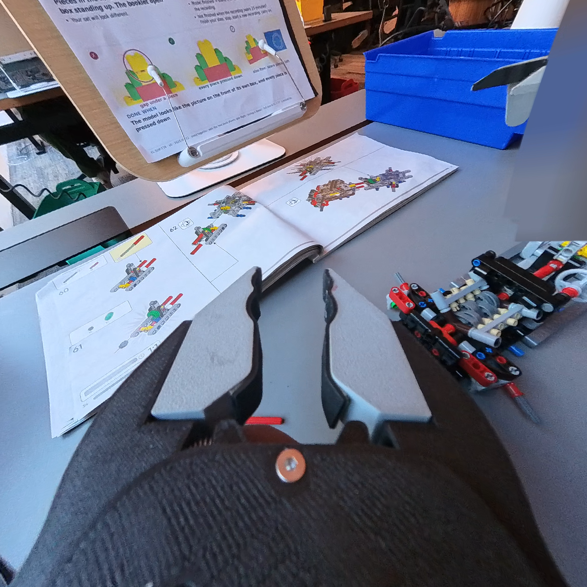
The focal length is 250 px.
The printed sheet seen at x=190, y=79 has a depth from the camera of 0.298 m.
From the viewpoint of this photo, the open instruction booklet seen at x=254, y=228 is 0.292 m away.
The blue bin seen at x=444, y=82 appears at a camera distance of 0.373 m.
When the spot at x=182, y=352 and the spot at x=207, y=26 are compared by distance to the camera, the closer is the spot at x=182, y=352.
